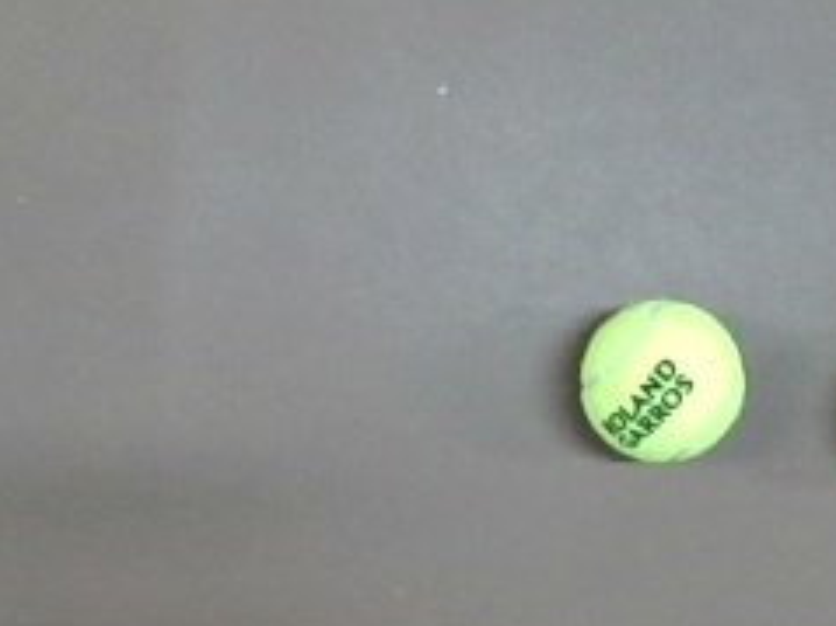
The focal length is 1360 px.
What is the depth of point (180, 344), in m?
0.584
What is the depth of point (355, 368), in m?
0.591
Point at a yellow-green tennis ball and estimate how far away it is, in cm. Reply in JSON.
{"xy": [666, 375], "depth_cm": 54.5}
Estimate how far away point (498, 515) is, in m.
0.603
